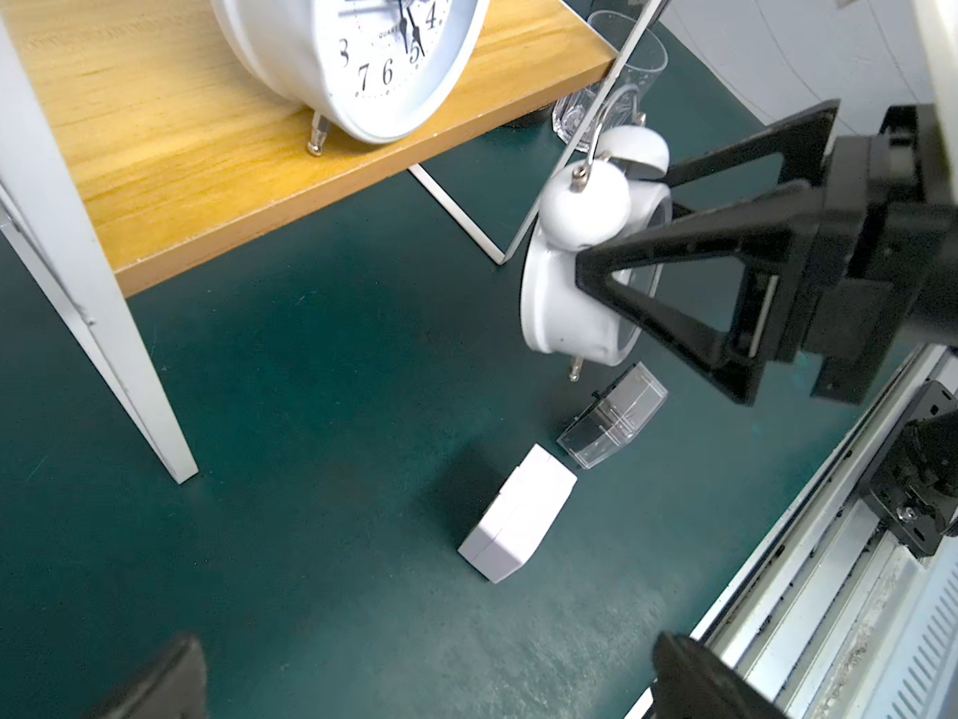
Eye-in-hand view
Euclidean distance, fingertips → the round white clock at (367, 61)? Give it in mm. about 161mm
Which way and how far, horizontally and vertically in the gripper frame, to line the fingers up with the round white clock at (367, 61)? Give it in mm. 22mm to the left; 112mm up
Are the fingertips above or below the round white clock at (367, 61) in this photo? below
